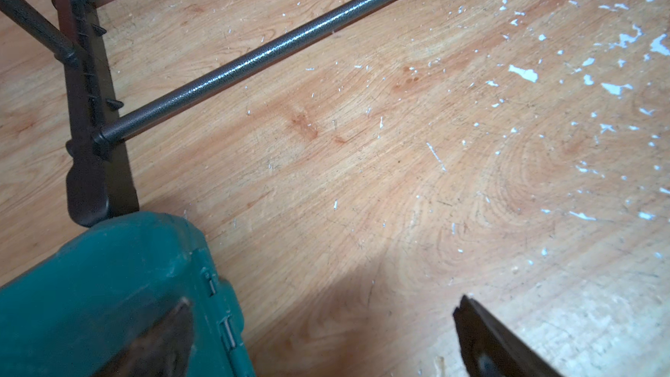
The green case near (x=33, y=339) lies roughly 11.9 centimeters from the fingertips.
